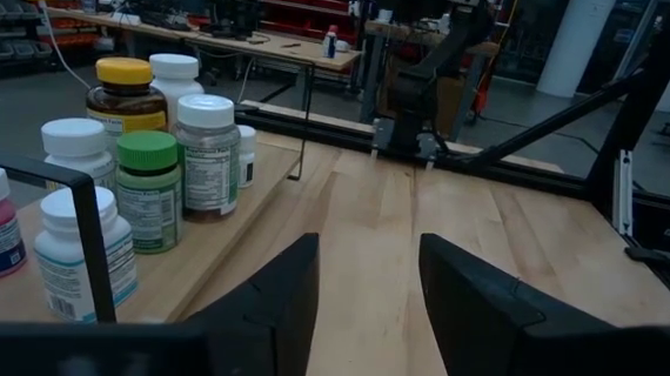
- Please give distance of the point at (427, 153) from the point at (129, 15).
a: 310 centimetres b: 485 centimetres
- a: 310 centimetres
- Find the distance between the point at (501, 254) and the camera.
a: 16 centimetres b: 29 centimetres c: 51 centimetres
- c: 51 centimetres
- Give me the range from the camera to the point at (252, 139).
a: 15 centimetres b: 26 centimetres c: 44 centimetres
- c: 44 centimetres
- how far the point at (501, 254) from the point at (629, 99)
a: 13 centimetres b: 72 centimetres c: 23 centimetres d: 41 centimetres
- d: 41 centimetres
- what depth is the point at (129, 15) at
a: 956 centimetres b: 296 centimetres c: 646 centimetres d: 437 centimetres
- b: 296 centimetres
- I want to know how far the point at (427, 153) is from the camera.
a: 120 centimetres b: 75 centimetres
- b: 75 centimetres
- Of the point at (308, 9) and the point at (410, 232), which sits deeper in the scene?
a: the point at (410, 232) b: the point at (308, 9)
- b: the point at (308, 9)
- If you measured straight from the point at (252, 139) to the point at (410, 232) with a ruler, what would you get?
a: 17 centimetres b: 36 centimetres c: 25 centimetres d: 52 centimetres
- c: 25 centimetres
